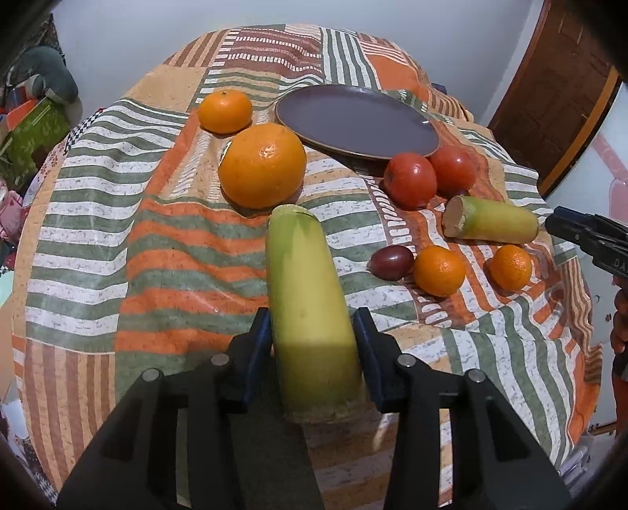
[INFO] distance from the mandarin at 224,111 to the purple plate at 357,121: 15cm
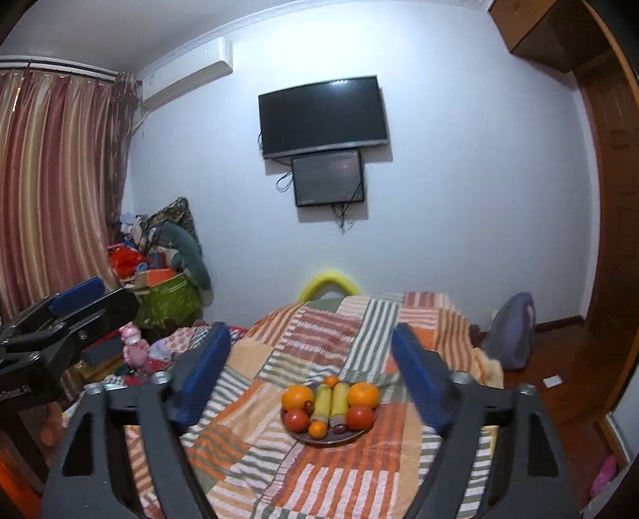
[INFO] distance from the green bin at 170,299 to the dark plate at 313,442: 144cm
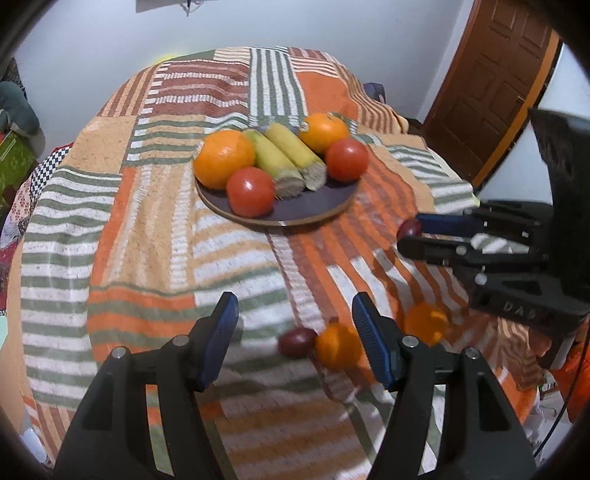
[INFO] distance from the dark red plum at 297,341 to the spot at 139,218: 20cm
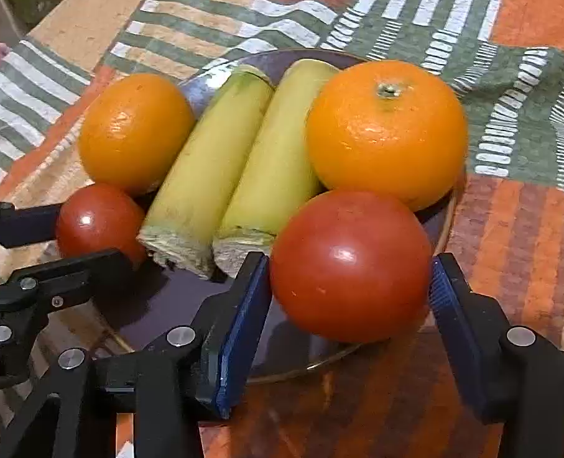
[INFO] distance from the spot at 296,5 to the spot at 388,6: 7cm
